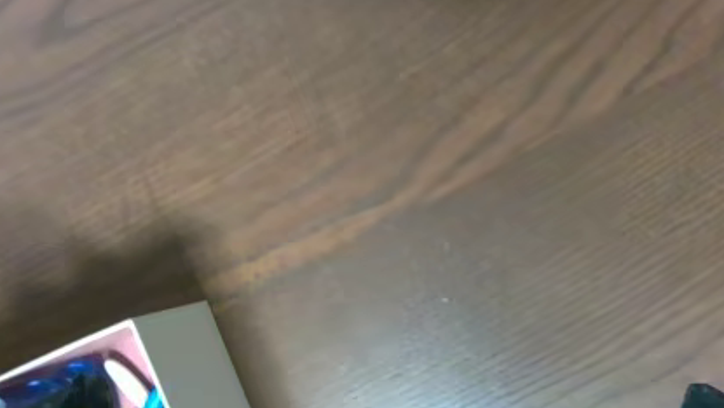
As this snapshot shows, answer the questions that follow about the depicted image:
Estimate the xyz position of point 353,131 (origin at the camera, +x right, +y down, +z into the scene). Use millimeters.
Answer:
(-5, -49, 388)

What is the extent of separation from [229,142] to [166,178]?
0.053 meters

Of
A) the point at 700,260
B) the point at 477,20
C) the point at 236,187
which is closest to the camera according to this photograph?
the point at 700,260

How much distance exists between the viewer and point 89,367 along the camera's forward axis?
402 mm

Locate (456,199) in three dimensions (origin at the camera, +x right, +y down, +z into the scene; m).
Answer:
(0.063, -0.003, 0.371)

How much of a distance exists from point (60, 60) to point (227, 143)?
0.149m

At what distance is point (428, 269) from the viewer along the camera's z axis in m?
0.372

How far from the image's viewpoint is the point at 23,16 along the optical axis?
0.444 metres

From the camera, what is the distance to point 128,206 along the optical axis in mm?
416

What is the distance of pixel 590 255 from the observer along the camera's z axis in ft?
1.154

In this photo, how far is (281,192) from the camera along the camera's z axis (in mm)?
395

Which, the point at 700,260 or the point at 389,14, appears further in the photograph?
the point at 389,14

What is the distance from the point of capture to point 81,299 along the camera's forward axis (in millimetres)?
419

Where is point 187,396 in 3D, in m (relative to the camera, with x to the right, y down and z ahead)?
(-0.100, 0.111, 0.329)

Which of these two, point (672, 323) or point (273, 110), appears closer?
point (672, 323)

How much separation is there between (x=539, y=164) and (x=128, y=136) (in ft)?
0.955

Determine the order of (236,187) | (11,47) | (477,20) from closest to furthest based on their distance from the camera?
(477,20)
(236,187)
(11,47)

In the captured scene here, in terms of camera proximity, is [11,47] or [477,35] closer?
[477,35]

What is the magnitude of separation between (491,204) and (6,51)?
0.380 meters

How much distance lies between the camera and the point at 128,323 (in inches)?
12.36

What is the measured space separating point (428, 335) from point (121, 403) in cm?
22.2

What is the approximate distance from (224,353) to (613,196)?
0.277 meters

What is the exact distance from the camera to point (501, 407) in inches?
14.02
